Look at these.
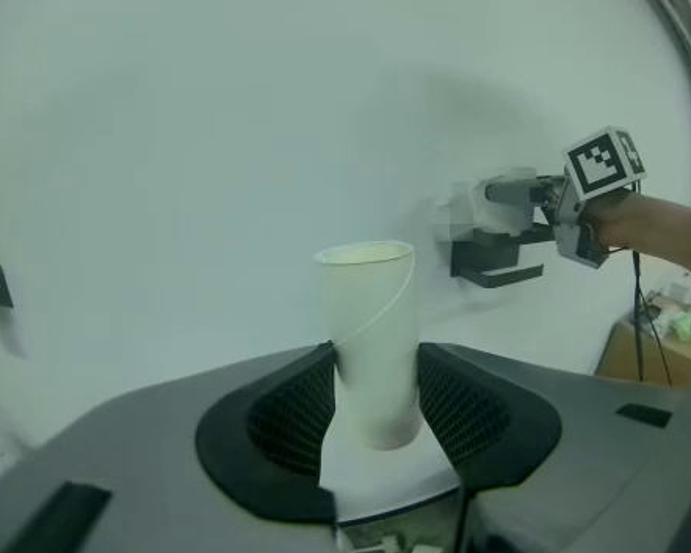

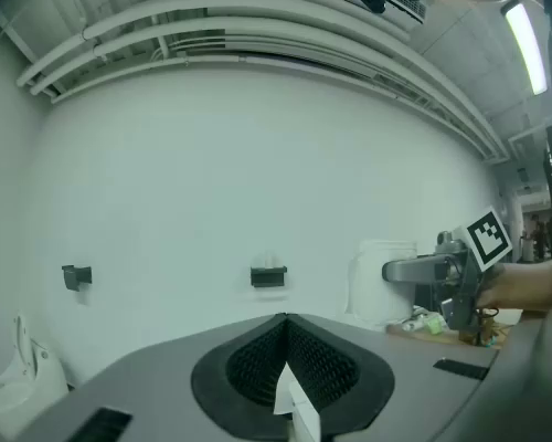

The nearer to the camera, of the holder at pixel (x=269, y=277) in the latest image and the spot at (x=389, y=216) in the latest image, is the holder at pixel (x=269, y=277) in the latest image.
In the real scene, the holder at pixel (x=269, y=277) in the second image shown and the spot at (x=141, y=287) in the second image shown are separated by 71.2 cm, point to point.
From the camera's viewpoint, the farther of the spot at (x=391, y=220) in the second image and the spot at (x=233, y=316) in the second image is the spot at (x=391, y=220) in the second image.
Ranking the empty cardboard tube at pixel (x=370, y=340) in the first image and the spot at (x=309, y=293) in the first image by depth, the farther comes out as the spot at (x=309, y=293) in the first image.
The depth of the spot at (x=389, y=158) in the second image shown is 115.9 cm.
